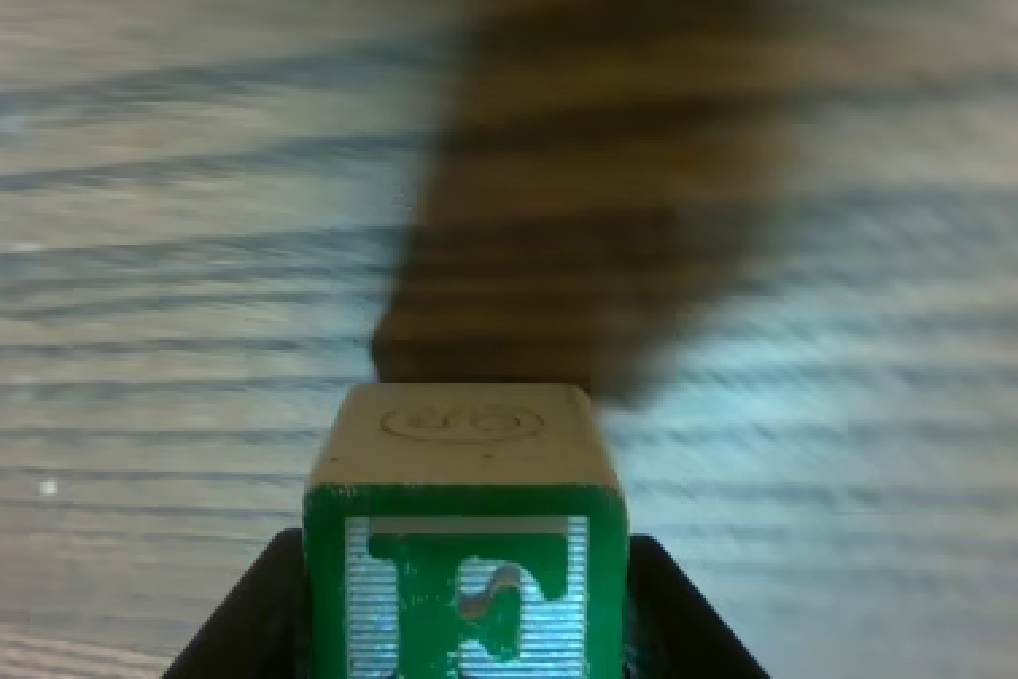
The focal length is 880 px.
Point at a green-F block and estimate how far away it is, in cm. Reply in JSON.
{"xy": [464, 497], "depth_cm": 7.5}
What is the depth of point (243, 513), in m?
0.13
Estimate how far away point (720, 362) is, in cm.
10.6
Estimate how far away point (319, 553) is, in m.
0.07
